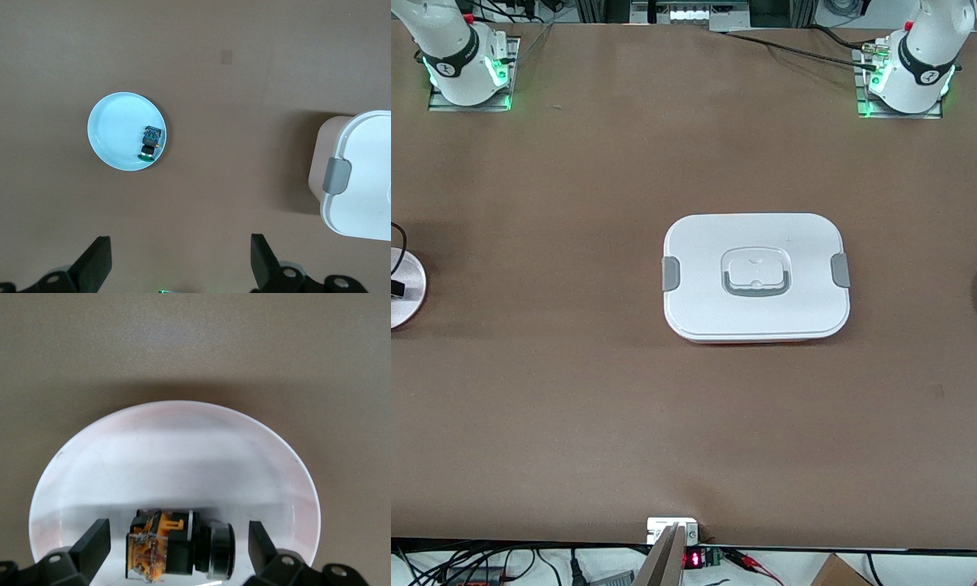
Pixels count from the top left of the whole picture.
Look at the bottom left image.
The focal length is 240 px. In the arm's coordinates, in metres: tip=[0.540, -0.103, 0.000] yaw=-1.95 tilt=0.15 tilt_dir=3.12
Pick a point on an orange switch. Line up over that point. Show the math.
Orange switch: pixel (177, 543)
Spot straight below the gripper: (181, 526)
Offset right in the picture ≈ -0.003 m
Offset up in the picture ≈ 0.004 m
Picture right, in the arm's axes = (cos(yaw), sin(yaw)) = (cos(-1.95), sin(-1.95)) = (-0.370, -0.929)
Picture up, in the arm's axes = (-sin(yaw), cos(yaw)) = (0.929, -0.370)
Move = offset right · picture right + offset up · picture up = -0.003 · (-0.370, -0.929) + 0.004 · (0.929, -0.370) = (0.005, 0.001) m
Goal = tip + move = (0.540, -0.103) + (0.005, 0.001) = (0.545, -0.102) m
Distance to move = √(0.005² + 0.001²) = 0.005 m
Lined up to begin with (within 0.02 m)? 0.005 < 0.02, so yes
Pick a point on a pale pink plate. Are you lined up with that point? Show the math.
Pale pink plate: pixel (177, 445)
Spot straight below the gripper: (181, 526)
Offset right in the picture ≈ -0.001 m
Offset up in the picture ≈ 0.058 m
Picture right, in the arm's axes = (cos(yaw), sin(yaw)) = (cos(-1.95), sin(-1.95)) = (-0.370, -0.929)
Picture up, in the arm's axes = (-sin(yaw), cos(yaw)) = (0.929, -0.370)
Move = offset right · picture right + offset up · picture up = -0.001 · (-0.370, -0.929) + 0.058 · (0.929, -0.370) = (0.054, -0.021) m
Goal = tip + move = (0.540, -0.103) + (0.054, -0.021) = (0.594, -0.124) m
Distance to move = √(0.054² + (-0.021)²) = 0.058 m
Lined up (within 0.02 m)? 0.058 ≥ 0.02, so no
